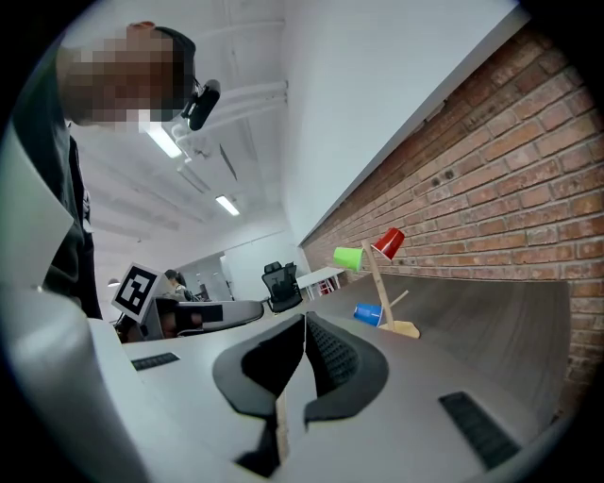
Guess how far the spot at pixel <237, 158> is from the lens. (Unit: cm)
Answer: Roughly 239.3 cm.
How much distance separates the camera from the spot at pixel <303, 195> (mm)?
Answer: Roughly 2036 mm.
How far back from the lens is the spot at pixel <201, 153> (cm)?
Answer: Roughly 159.0 cm.
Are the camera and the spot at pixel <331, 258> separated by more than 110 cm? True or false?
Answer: True.
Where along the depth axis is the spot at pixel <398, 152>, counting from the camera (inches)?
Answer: Roughly 22.3 in.
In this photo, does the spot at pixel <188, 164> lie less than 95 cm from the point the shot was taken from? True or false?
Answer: False.
